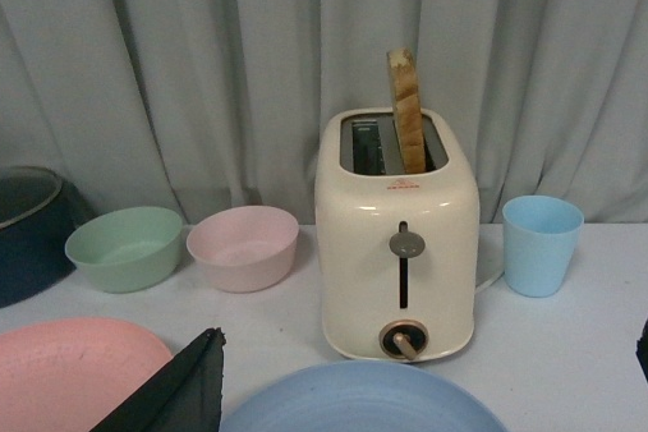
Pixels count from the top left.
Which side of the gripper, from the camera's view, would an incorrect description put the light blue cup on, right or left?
Left

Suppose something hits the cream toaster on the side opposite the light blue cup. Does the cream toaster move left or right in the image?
Right

